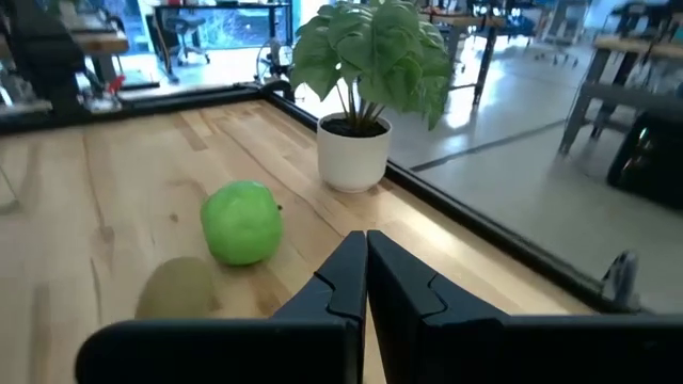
Q: Does the green ball measure under 5.9 in across?
A: yes
Q: Hey, how would you shift the potted plant located at 366,44 so it ends up where the green ball located at 240,209 is? Use the camera's left/right, up/down and forward/back.
A: left: 4 in, down: 6 in, back: 1 in
